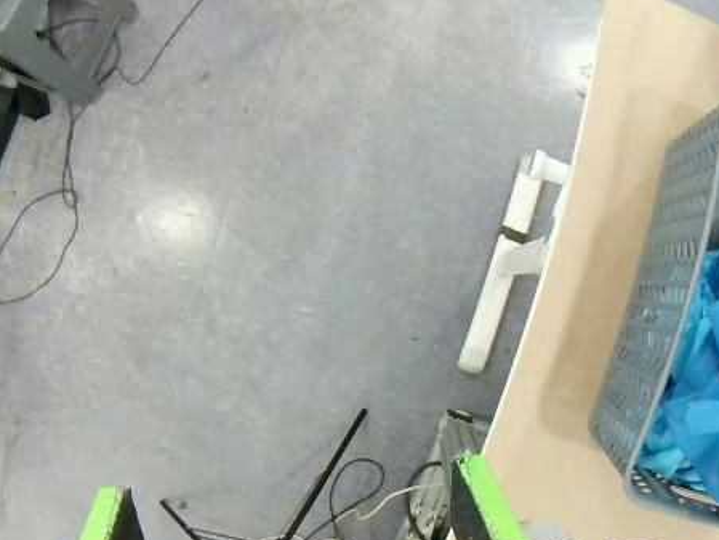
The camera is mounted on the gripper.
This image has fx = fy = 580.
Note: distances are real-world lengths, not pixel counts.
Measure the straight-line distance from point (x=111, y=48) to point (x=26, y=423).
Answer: 1.11 m
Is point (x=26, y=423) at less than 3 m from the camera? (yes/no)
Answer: yes
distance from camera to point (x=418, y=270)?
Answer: 1.35 m
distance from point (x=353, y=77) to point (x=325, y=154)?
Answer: 0.20 m
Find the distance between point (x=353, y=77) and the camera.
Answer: 1.37 m
